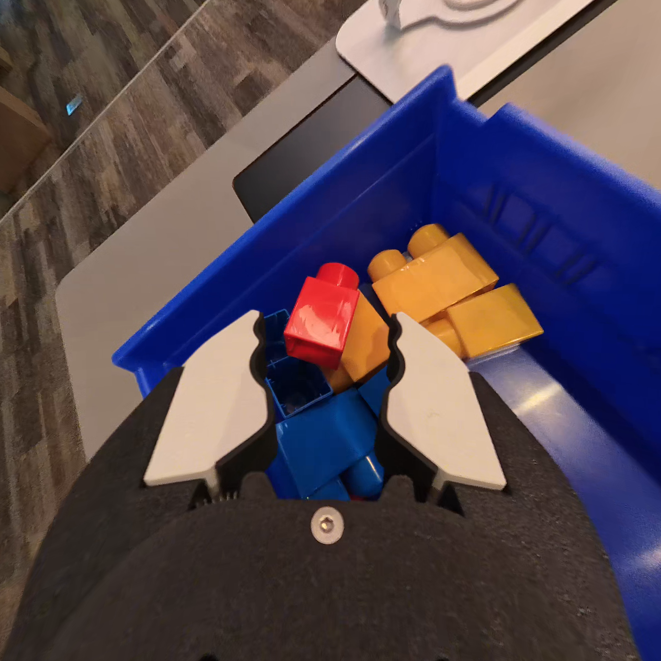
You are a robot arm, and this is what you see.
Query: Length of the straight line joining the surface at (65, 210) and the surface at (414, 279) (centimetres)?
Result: approx. 250.4 cm
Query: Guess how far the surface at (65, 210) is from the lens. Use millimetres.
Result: approx. 1790 mm
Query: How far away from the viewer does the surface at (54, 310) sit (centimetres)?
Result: approx. 160.4 cm
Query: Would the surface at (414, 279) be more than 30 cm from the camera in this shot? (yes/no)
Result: no
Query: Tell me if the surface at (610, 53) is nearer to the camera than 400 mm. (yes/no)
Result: yes
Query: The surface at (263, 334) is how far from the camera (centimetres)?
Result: approx. 12.3 cm
